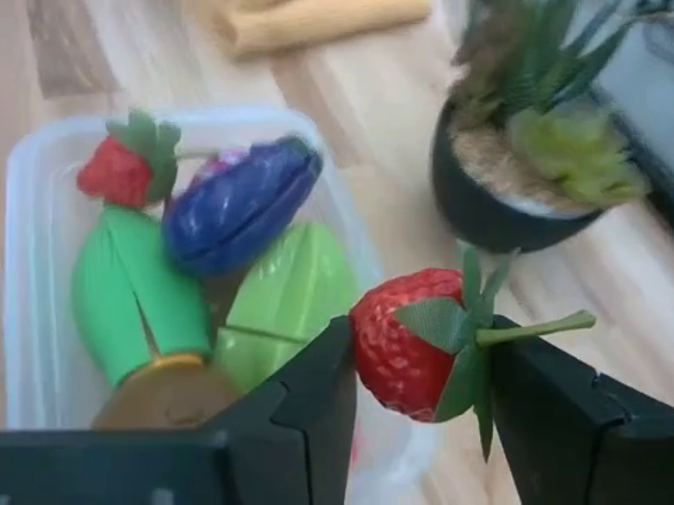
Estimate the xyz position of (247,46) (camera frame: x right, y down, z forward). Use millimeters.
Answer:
(-58, -135, 306)

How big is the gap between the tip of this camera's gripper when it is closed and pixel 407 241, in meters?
0.155

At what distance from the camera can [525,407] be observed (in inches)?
3.01

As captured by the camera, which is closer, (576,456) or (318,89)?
(576,456)

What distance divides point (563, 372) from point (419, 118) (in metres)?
0.273

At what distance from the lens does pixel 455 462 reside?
7.86 inches

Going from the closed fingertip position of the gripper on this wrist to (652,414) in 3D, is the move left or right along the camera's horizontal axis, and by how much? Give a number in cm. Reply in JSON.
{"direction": "right", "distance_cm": 2.2}

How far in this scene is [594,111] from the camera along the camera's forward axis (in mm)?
221

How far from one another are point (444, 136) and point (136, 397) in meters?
0.181

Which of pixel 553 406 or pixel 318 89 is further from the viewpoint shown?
pixel 318 89

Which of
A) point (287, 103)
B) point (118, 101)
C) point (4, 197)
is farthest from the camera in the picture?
point (287, 103)

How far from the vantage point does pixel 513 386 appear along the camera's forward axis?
82mm

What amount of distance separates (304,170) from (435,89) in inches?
7.96

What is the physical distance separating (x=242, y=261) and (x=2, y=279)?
0.393ft

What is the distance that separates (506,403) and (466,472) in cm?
13.5

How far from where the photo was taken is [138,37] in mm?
309

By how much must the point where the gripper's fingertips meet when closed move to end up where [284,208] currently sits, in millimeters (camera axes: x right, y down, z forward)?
(-39, -36, 65)

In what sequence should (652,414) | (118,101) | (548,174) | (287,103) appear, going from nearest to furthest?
(652,414) → (548,174) → (118,101) → (287,103)

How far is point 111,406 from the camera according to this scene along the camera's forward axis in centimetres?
13.9

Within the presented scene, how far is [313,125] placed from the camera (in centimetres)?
28.9

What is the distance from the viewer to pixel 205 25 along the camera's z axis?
0.321 metres

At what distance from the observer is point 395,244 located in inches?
10.11

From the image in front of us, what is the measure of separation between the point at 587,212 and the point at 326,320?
0.138 metres

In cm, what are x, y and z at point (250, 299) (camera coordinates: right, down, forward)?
(-3.1, 1.7, 16.7)

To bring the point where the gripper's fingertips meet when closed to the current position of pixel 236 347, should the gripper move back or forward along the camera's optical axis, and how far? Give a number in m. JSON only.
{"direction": "forward", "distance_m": 0.056}

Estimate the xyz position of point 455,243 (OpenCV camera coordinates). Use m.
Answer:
(0.070, -0.005, 0.265)

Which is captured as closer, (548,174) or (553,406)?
(553,406)
